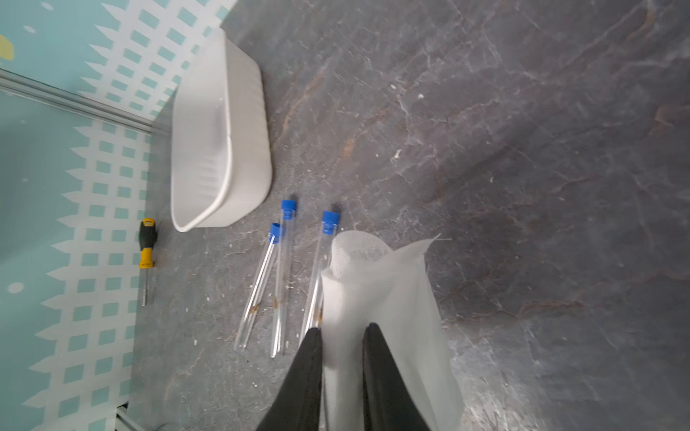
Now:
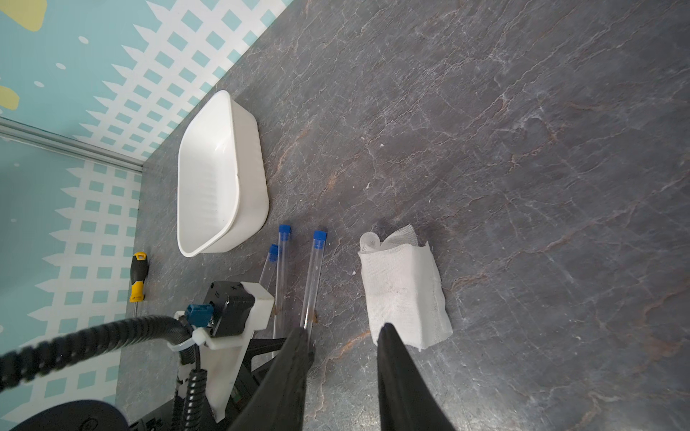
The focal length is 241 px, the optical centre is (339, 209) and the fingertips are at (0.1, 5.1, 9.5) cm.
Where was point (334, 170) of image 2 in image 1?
[351, 132]
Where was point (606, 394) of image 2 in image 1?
out of view
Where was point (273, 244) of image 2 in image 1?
[275, 223]
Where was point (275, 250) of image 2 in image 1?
[277, 230]
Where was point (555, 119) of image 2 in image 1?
out of view
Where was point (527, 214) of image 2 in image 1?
[679, 213]
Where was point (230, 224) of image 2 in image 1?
[221, 198]
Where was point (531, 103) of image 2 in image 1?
out of view
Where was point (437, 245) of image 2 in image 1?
[499, 247]
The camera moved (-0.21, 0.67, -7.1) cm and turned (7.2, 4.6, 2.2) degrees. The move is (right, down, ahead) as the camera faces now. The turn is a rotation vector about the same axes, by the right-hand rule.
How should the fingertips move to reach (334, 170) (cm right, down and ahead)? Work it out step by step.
Match in image 1: (351, 132)
Lens distortion: small
Without the rotation = (351, 132) rotated by (-7.2, -4.6, -2.2) degrees = (329, 164)
Parallax in y = 164 - 170 = -6 px, too small to triangulate
Estimated depth ≈ 32.0 cm
Right of the camera ≈ -0.7 cm
Down from the camera ≈ -4.7 cm
Offset = (right, down, depth) - fingertips = (-0.7, -4.7, 32.0) - (0.1, 5.1, 9.5) = (-0.8, -9.8, 22.5) cm
Is that point where the fingertips would close? no
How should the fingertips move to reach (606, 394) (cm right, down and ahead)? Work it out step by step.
Match in image 1: out of view, so can't triangulate
Estimated depth ≈ 15.5 cm
Right of the camera ≈ 17.1 cm
Down from the camera ≈ 11.2 cm
Offset = (right, down, depth) - fingertips = (17.1, 11.2, 15.5) - (0.1, 5.1, 9.5) = (17.0, 6.1, 6.0) cm
Is that point where the fingertips would close? no
